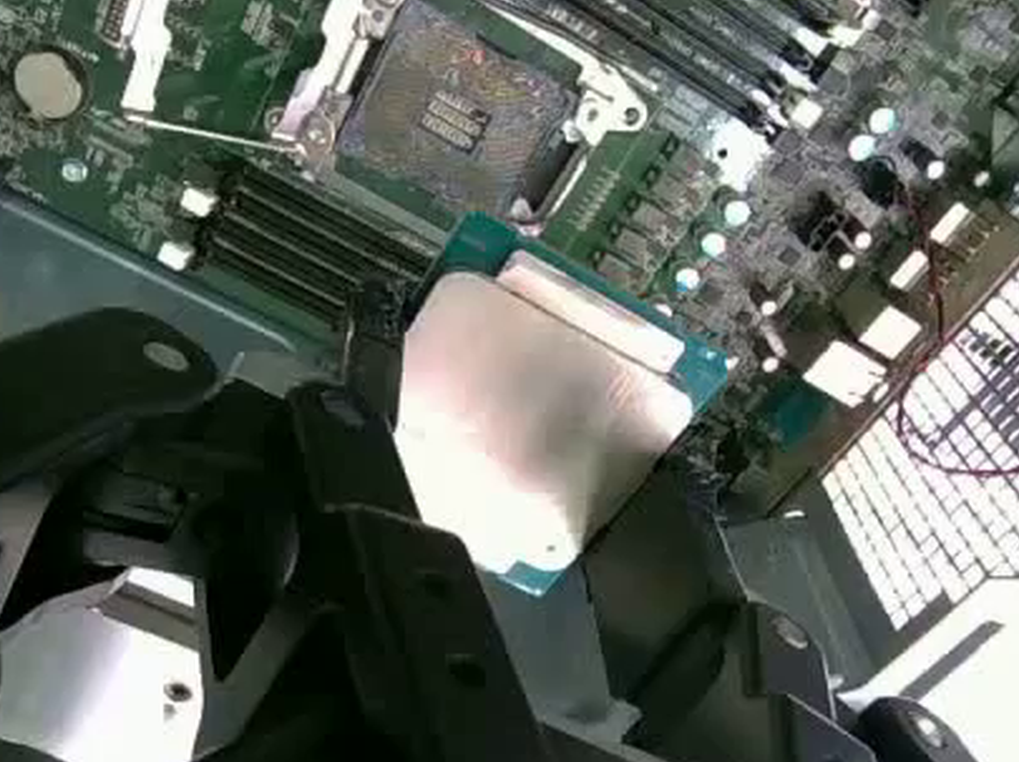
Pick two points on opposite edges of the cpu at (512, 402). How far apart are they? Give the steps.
Physical size ≈ 4.2 cm
Opposite edges: (406, 333), (638, 484)
Apparent size = √((638 − 406)² + (484 − 333)²) = 277 px
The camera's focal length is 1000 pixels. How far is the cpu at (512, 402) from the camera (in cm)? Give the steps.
Distance = focal length × physical size ÷ apparent size = 1000 × 4.2 ÷ 277 = 15.2 cm
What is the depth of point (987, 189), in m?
0.31
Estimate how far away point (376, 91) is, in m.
0.30
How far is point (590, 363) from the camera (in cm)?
14.6
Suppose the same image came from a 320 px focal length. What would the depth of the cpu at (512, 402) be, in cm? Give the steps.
Distance = focal length × physical size ÷ apparent size = 320 × 4.2 ÷ 277 = 4.9 cm
